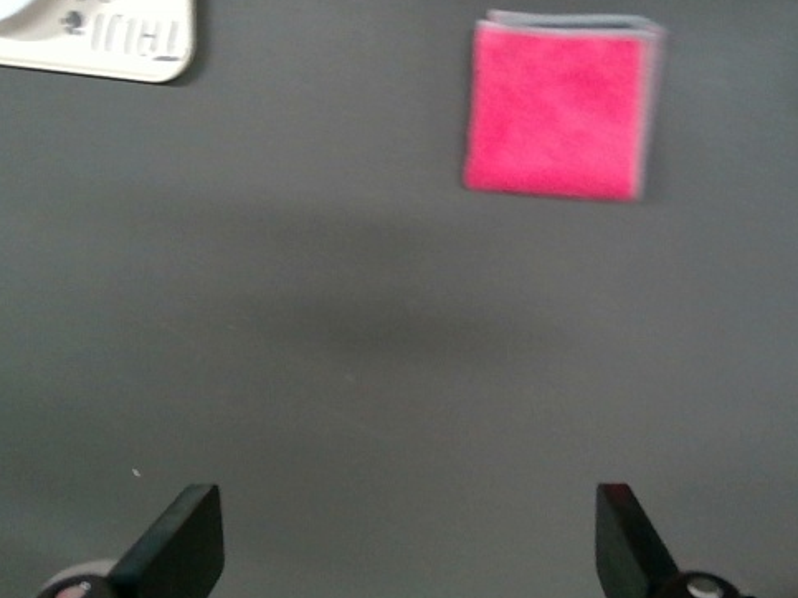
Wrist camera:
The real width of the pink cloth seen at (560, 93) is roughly 120 mm.
